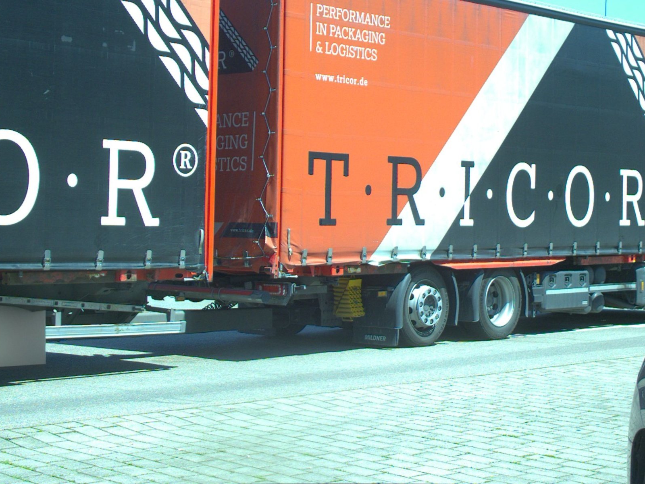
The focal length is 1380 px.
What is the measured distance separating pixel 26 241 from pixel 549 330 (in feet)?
28.3

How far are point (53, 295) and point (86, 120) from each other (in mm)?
1625

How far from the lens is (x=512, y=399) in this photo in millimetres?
10235

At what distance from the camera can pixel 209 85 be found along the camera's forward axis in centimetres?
1343

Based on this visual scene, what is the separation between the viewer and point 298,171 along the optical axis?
43.9 ft

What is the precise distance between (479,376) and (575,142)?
557cm

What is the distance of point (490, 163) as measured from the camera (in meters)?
15.7

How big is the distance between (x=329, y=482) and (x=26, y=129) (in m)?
5.15

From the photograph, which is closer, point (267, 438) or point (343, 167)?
point (267, 438)

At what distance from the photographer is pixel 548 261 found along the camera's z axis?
16572mm

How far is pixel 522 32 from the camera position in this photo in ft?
52.6

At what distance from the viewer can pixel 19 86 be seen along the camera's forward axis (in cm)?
1103

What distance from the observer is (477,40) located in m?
15.4

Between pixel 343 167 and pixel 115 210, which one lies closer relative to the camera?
pixel 115 210

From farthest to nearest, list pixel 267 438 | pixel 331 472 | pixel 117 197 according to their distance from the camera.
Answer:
pixel 117 197
pixel 267 438
pixel 331 472

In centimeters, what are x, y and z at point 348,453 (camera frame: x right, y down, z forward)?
(15, 122, 798)

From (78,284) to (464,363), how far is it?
3.99 metres

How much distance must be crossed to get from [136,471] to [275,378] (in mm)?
4845

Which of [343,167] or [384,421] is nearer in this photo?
[384,421]

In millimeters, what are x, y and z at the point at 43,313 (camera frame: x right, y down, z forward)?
(-2424, 613, 12031)

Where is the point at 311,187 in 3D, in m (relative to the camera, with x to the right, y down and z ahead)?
(-0.11, -0.53, 13.48)

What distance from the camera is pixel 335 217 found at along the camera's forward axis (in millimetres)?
13739

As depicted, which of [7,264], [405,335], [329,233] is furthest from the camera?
[405,335]
